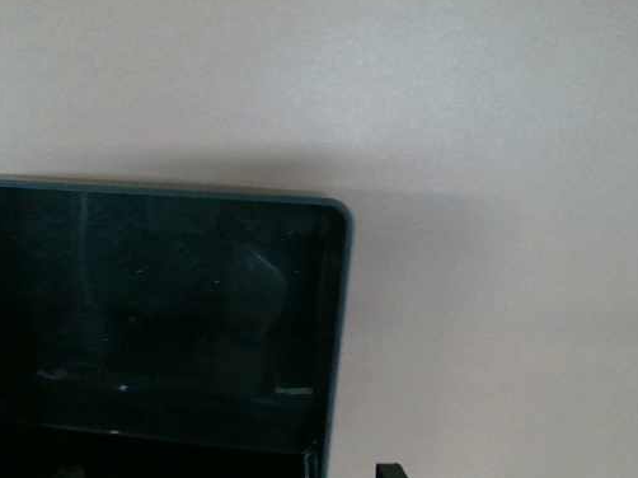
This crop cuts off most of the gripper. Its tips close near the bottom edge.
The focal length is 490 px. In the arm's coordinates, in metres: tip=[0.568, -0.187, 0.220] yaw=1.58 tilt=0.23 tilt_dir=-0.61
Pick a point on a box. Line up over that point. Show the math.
Box: pixel (134, 329)
Spot straight below the gripper: (286, 282)
Offset right in the image ≈ -0.125 m
Offset up in the image ≈ -0.044 m
Image right, in the arm's axes = (cos(yaw), sin(yaw)) = (cos(1.58), sin(1.58)) = (-0.009, 1.000)
Image up, in the arm's axes = (-sin(yaw), cos(yaw)) = (-1.000, -0.009)
Move = offset right × image right + offset up × image up = -0.125 × (-0.009, 1.000) + (-0.044) × (-1.000, -0.009) = (0.045, -0.125) m
Target = tip + move = (0.568, -0.187) + (0.045, -0.125) = (0.613, -0.312) m
Distance to move = √(0.045² + (-0.125)²) = 0.133 m
Lined up before the move (within 0.02 m)? 0.133 ≥ 0.02, so no
